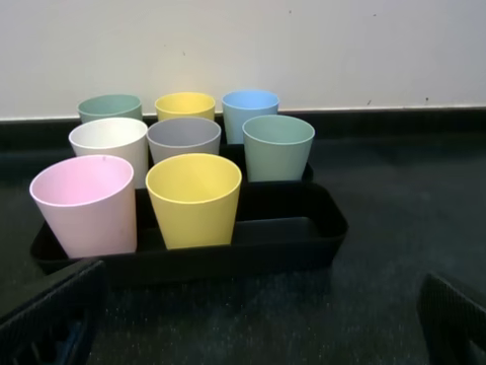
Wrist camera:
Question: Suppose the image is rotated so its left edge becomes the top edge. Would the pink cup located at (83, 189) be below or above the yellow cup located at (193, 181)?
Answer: Above

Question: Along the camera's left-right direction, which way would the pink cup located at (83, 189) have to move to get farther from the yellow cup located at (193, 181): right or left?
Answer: Left

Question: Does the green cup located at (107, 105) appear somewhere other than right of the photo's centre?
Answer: Yes

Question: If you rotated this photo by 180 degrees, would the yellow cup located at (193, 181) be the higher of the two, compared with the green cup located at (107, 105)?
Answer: Yes

